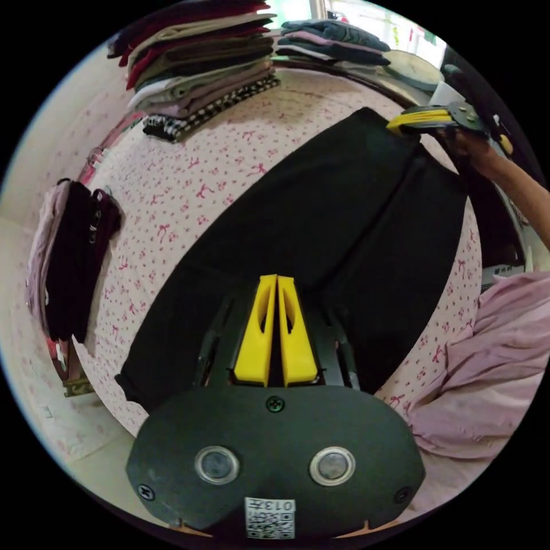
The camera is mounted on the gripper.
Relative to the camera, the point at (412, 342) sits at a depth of 16 centimetres.
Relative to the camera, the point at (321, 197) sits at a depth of 19 centimetres.
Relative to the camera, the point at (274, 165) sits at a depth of 21 centimetres.
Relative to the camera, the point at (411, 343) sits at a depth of 16 centimetres.
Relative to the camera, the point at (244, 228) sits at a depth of 20 centimetres.
